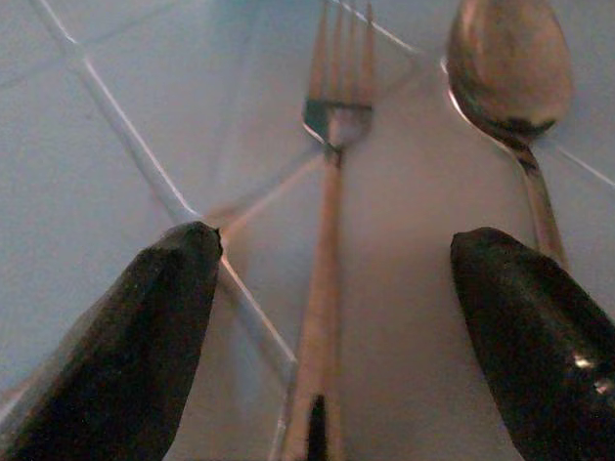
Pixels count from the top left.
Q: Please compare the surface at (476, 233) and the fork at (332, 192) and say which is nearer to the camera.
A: Going with the surface at (476, 233).
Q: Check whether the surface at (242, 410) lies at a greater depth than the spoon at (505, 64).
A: no
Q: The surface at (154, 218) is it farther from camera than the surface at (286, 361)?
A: yes
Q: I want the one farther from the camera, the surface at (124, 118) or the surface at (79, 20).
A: Farther: the surface at (79, 20)
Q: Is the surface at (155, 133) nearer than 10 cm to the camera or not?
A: no
